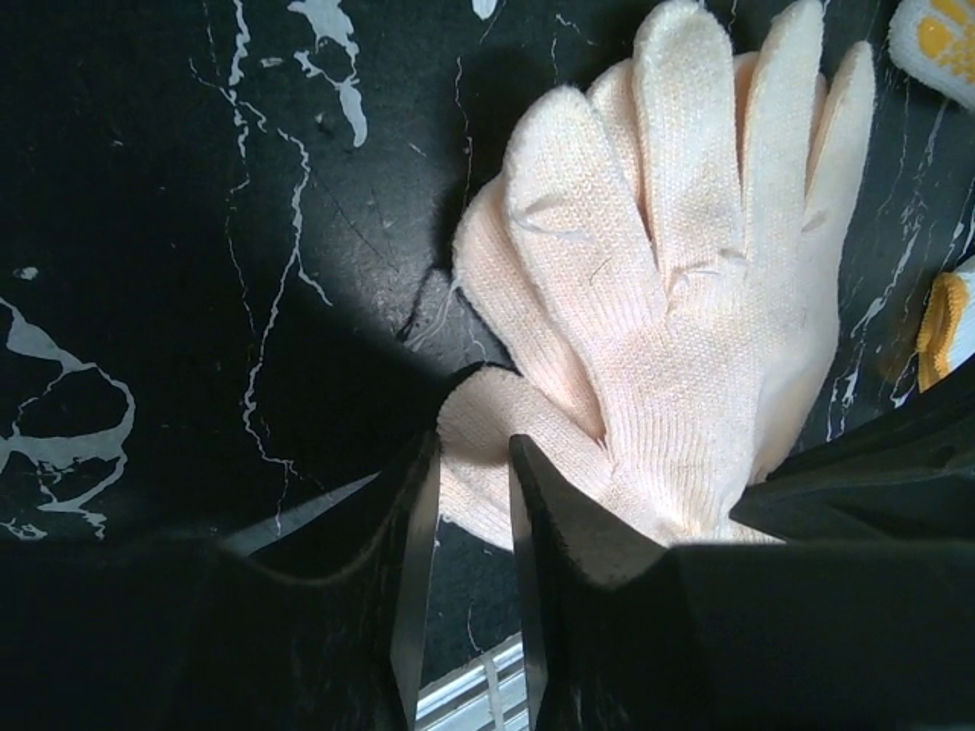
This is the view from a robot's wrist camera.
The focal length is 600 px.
Operator: Is a glove visible?
Robot: yes
